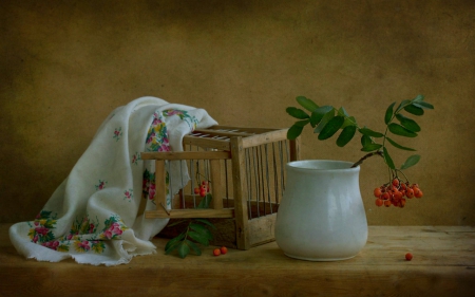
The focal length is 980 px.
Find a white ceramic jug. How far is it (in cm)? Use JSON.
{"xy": [321, 211], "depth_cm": 130.7}
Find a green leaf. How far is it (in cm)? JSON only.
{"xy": [400, 130], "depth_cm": 131.4}
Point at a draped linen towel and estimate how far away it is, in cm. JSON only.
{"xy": [111, 188], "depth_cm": 142.5}
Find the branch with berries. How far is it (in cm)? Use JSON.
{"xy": [368, 140], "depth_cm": 132.7}
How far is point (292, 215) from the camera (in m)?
1.32
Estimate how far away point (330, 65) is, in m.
1.60
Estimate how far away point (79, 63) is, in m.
1.62
